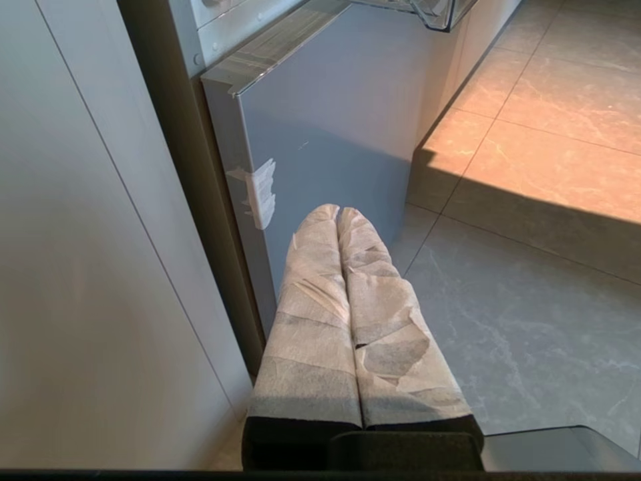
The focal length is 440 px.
As seen in the photo, which lies farther from the camera: the surface at [291, 101] or the fridge seen at [331, 113]?
=> the fridge seen at [331, 113]
As seen in the photo, which lies farther from the camera: the surface at [635, 345] or the surface at [146, 356]?
=> the surface at [635, 345]
As seen in the photo, which lies farther from the camera: the surface at [140, 412] or the surface at [467, 343]?
=> the surface at [467, 343]
As seen in the photo, which lies farther from the camera: the surface at [67, 328] or the surface at [84, 440]?
=> the surface at [84, 440]
How far apart, point to point, are the fridge seen at [331, 113] and the surface at [467, 343] in meters? Round it.
=> 0.76 meters
How far apart, point to point, are the surface at [635, 345] and the surface at [146, 356] in meters? Round it.
=> 1.15 meters
